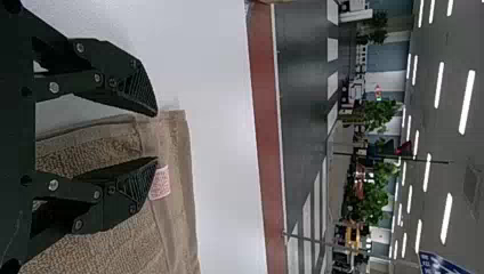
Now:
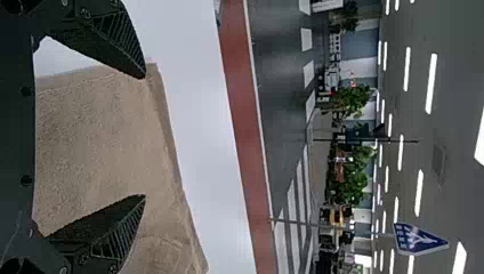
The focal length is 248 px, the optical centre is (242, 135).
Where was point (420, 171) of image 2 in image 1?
[449, 194]
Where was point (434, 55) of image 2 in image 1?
[472, 72]
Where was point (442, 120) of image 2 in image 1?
[477, 142]
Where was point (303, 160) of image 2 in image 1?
[321, 173]
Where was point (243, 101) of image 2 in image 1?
[264, 110]
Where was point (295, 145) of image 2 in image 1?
[314, 157]
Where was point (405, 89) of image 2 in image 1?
[436, 106]
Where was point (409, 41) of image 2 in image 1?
[442, 56]
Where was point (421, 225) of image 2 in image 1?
[449, 254]
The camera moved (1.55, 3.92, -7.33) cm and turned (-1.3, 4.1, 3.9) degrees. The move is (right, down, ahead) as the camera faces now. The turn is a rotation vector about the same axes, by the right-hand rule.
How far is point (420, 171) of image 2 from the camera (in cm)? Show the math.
Same point in image 1: (449, 194)
Lens distortion: small
Without the rotation = (449, 194) rotated by (1.3, -4.1, -3.9) degrees = (423, 172)
Disparity in x = 423 − 420 = 3 px, too small to triangulate
Estimated depth ≈ 577.6 cm
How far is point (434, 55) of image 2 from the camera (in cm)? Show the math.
Same point in image 1: (472, 72)
Lens distortion: small
Without the rotation = (472, 72) rotated by (1.3, -4.1, -3.9) degrees = (438, 56)
Disparity in x = 438 − 434 = 4 px, too small to triangulate
Estimated depth ≈ 489.1 cm
